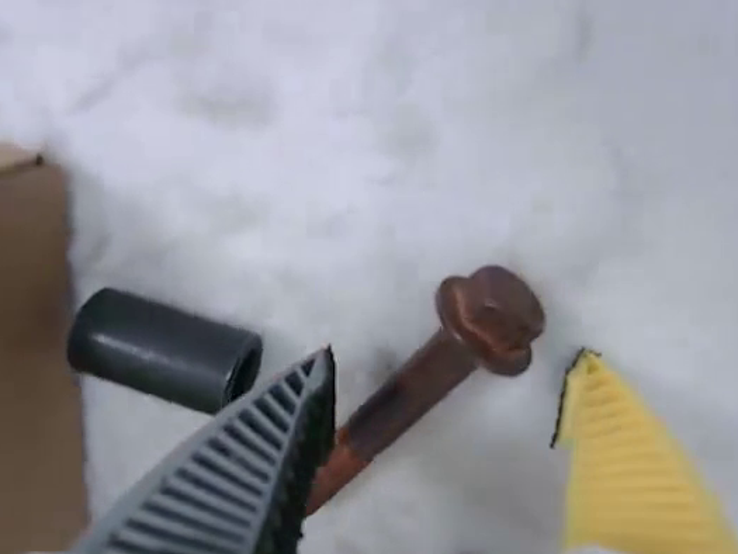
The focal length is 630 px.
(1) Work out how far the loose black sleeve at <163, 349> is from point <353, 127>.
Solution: 2.5 inches
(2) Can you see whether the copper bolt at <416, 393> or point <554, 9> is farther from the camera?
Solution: the copper bolt at <416, 393>
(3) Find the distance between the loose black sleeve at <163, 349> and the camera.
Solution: 5.6 inches
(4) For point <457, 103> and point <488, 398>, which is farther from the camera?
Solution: point <488, 398>
